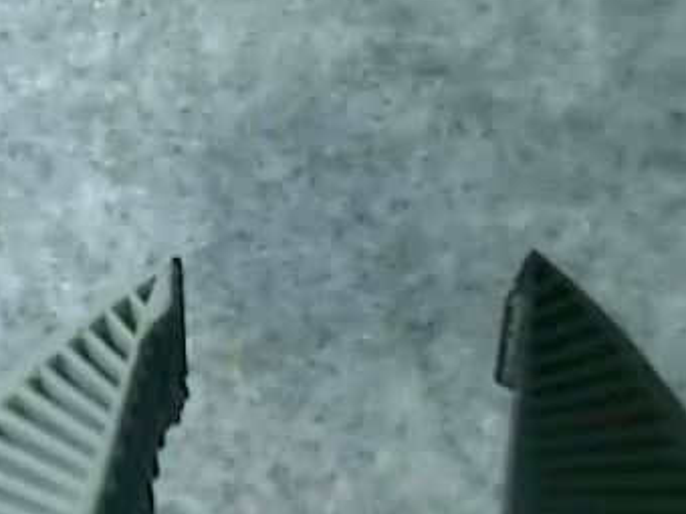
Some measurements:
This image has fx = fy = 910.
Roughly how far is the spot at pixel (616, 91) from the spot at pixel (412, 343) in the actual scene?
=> Approximately 42 mm.
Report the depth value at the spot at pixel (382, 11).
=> Approximately 114 mm.
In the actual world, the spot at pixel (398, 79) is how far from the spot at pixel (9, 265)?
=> Approximately 59 mm.
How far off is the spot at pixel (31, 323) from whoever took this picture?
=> Approximately 127 mm.
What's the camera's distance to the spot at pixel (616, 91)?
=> Approximately 116 mm.
